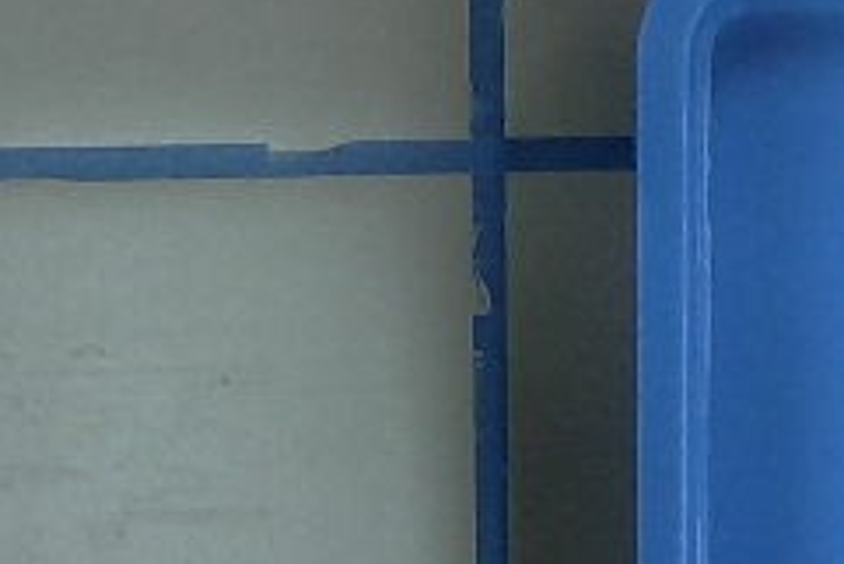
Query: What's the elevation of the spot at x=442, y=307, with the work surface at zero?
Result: ~0.000 m
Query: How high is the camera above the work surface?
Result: ~0.426 m
